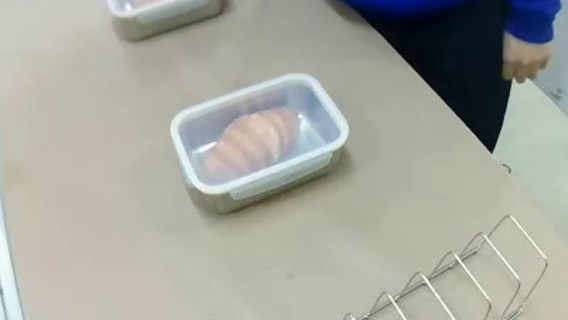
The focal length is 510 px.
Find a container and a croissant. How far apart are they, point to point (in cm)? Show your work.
Container: pixel (320, 128), depth ≈ 64.6 cm
Croissant: pixel (257, 139), depth ≈ 62.8 cm
Difference across the image ≈ 8.0 cm
Depth difference = 64.6 - 62.8 = 1.8 cm
Distance = √(difference across the image² + depth difference²) = √(8.0² + 1.8²) = 8.2 cm
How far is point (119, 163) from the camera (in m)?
0.627
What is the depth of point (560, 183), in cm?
171.5
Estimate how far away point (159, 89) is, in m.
0.702
